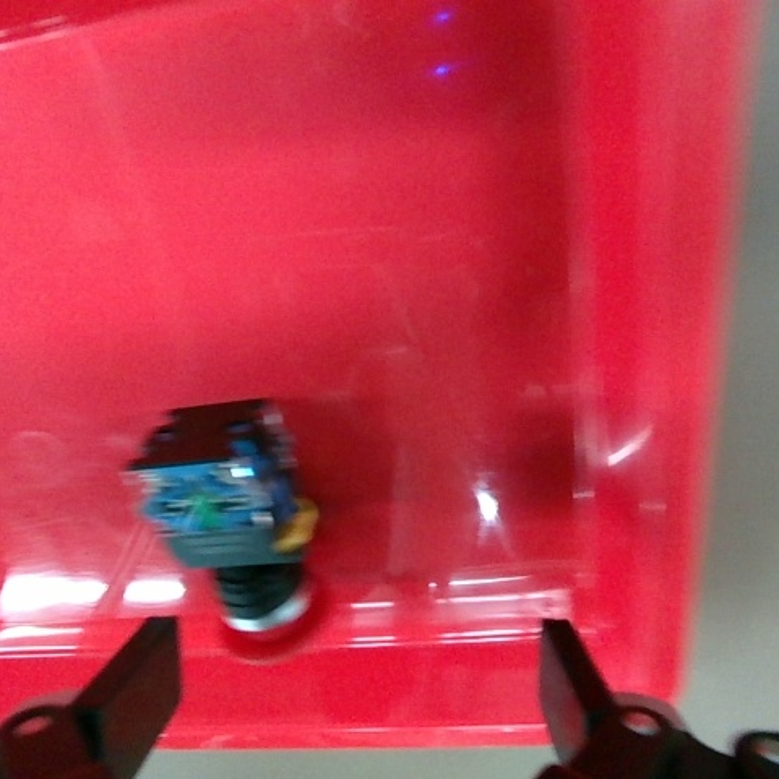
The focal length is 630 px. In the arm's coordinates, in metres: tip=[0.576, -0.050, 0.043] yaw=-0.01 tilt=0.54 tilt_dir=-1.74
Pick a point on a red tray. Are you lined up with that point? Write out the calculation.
Red tray: at (434, 226)
Where the gripper would land: (382, 499)
Offset right in the picture ≈ 0.015 m
Offset up in the picture ≈ 0.091 m
Picture right, in the arm's axes = (cos(yaw), sin(yaw)) = (cos(-0.01), sin(-0.01)) = (1.000, -0.010)
Picture up, in the arm's axes = (-sin(yaw), cos(yaw)) = (0.010, 1.000)
Move = offset right × picture right + offset up × picture up = 0.015 × (1.000, -0.010) + 0.091 × (0.010, 1.000) = (0.016, 0.091) m
New position = tip + move = (0.576, -0.050) + (0.016, 0.091) = (0.592, 0.041) m
Length of the move = √(0.016² + 0.091²) = 0.092 m
Lined up (within 0.02 m)? 0.092 ≥ 0.02, so no
